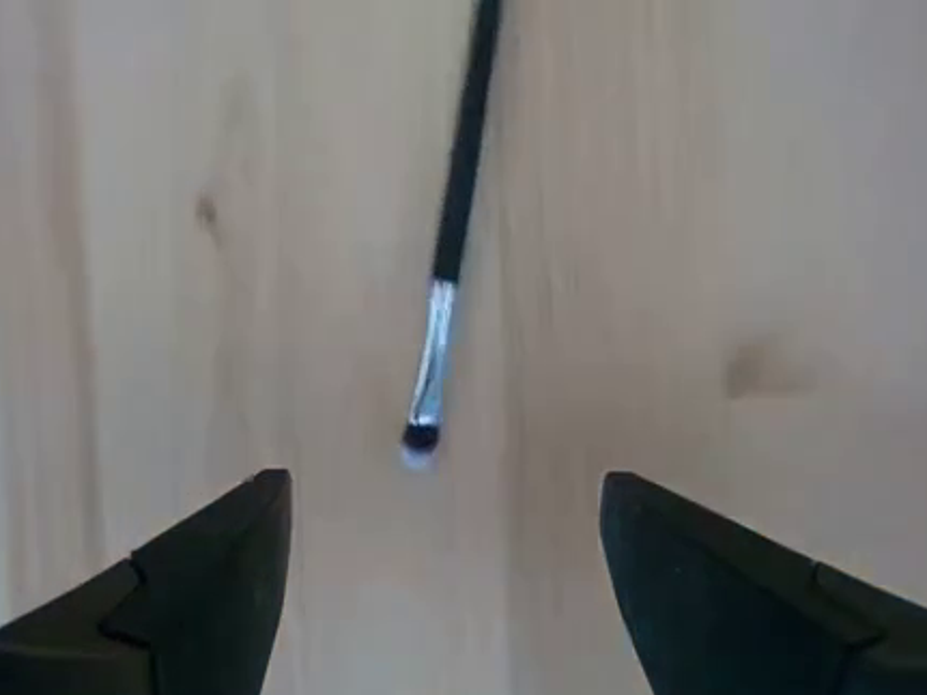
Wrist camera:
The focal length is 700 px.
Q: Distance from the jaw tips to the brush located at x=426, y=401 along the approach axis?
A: 46 mm
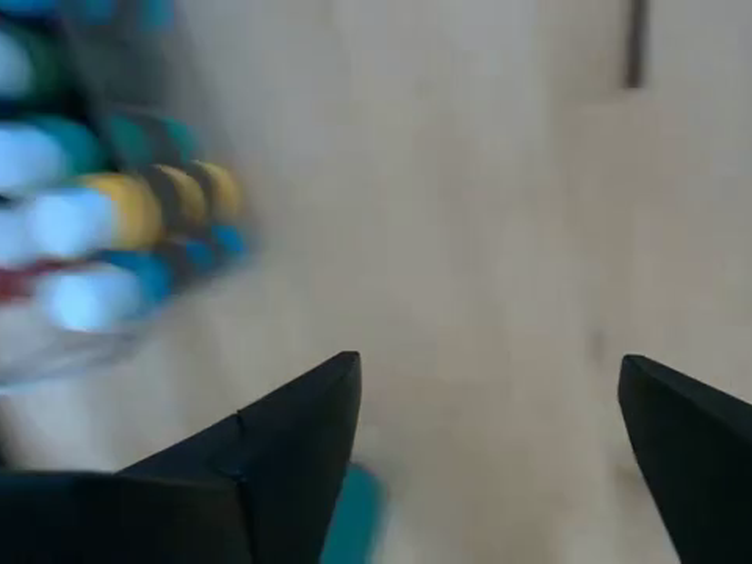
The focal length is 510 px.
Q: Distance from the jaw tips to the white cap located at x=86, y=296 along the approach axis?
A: 104 mm
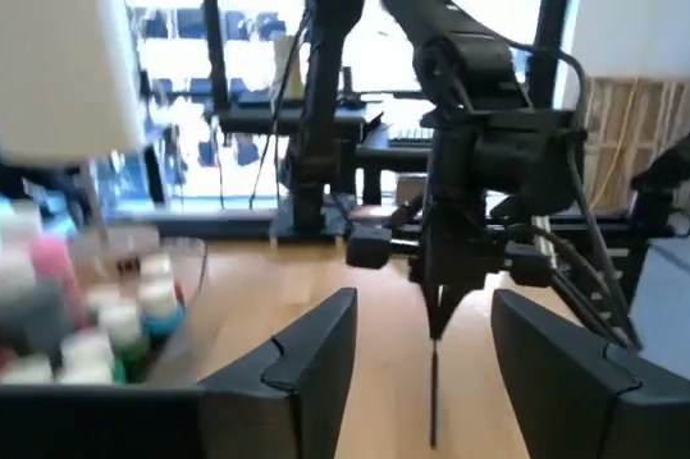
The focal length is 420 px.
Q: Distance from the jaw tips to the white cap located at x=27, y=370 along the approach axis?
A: 114 mm
